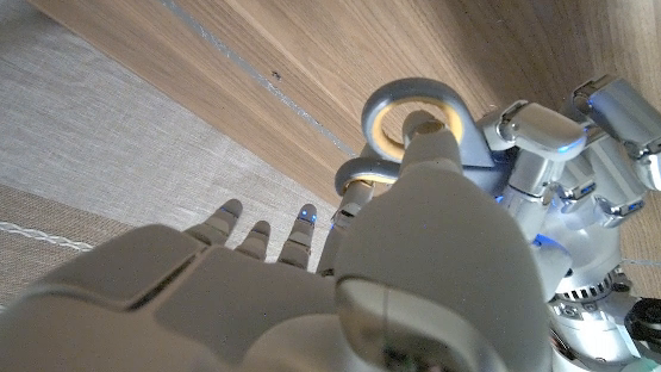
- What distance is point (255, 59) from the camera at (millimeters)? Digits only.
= 367
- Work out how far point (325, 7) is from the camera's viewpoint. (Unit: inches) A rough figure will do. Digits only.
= 11
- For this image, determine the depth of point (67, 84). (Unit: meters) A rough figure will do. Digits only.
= 0.46
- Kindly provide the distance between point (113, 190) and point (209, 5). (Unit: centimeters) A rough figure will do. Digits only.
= 37
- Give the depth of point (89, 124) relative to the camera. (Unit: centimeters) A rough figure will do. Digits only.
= 48
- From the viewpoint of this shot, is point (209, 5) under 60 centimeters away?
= Yes.
